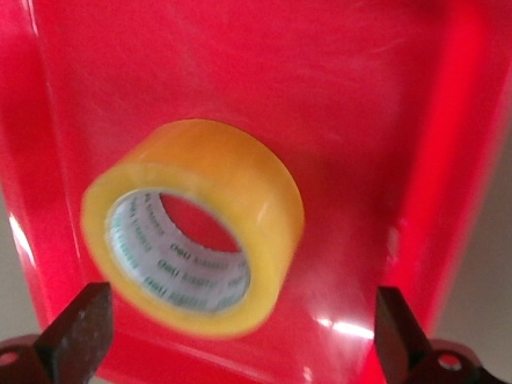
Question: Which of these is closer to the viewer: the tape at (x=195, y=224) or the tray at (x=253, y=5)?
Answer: The tray.

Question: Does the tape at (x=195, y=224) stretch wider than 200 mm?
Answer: No.

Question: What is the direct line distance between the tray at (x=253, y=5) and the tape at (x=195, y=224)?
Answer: About 0.146 m.

